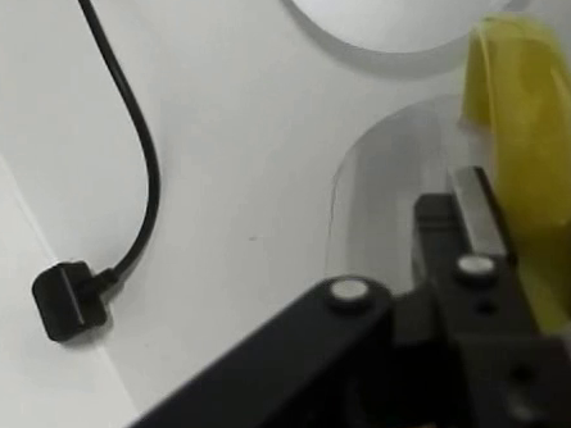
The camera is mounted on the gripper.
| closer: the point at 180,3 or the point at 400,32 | the point at 400,32 |
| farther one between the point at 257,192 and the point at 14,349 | the point at 14,349 |
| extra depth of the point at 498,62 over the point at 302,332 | 4.3 cm |
